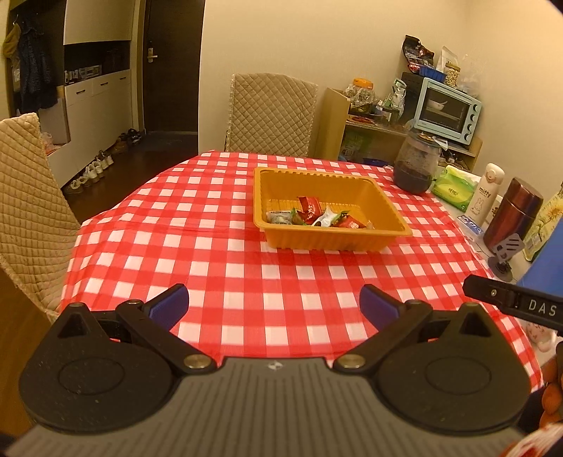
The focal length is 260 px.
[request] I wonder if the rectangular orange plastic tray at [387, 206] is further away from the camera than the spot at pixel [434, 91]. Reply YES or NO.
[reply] NO.
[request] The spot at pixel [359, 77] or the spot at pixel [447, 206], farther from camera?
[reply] The spot at pixel [359, 77].
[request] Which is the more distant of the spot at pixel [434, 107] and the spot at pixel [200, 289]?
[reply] The spot at pixel [434, 107].
